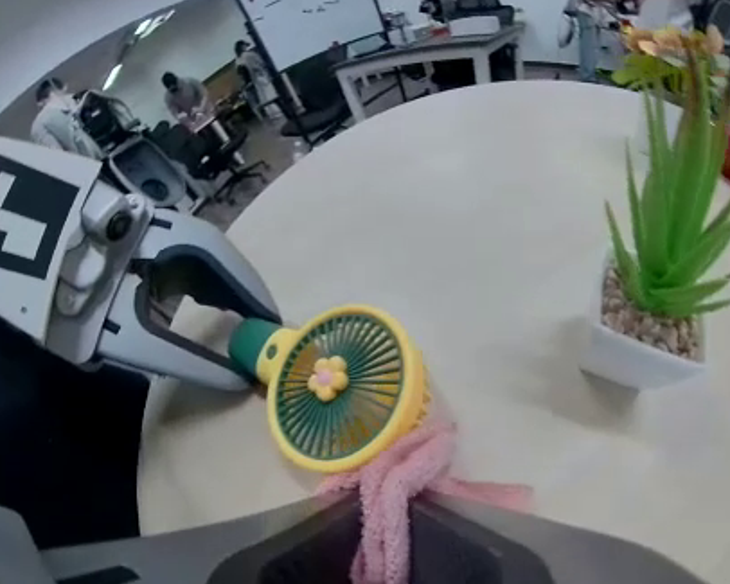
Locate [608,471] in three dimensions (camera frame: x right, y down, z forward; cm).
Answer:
(11.4, 7.7, 7.9)

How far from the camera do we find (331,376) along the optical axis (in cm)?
11.9

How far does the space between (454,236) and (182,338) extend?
0.203 metres

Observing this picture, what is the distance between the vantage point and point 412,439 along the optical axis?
0.319 feet

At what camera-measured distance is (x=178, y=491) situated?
0.147 metres

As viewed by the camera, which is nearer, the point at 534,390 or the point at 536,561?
the point at 536,561

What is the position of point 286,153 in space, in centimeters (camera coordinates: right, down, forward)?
(-91.5, -165.2, 315.2)

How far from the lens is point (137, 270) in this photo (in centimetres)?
14.9

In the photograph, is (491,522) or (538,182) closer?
(491,522)

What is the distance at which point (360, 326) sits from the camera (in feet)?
0.417

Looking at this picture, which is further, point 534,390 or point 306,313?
point 306,313

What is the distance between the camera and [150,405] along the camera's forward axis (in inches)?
8.53

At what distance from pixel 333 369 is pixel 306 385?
1.7 centimetres

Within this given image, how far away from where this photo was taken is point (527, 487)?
88 millimetres

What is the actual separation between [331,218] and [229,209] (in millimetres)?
2887

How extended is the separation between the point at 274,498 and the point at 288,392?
0.071 m

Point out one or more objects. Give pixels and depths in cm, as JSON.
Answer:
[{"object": "cloth", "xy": [389, 504], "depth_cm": 7.6}]

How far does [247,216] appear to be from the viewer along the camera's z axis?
0.385m
